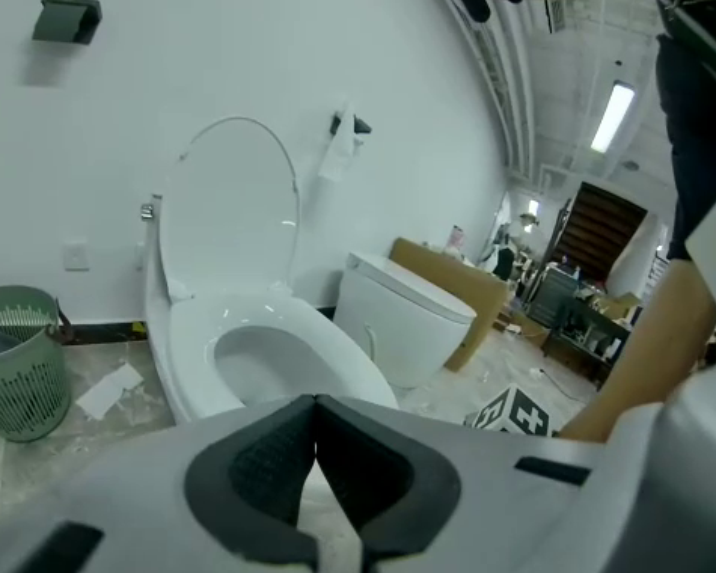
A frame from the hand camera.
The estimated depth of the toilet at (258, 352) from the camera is 53 cm.
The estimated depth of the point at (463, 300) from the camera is 145 cm.
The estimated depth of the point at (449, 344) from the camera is 102 cm.
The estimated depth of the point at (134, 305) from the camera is 60 cm.
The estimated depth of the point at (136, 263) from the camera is 56 cm.
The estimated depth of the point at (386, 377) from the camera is 113 cm.
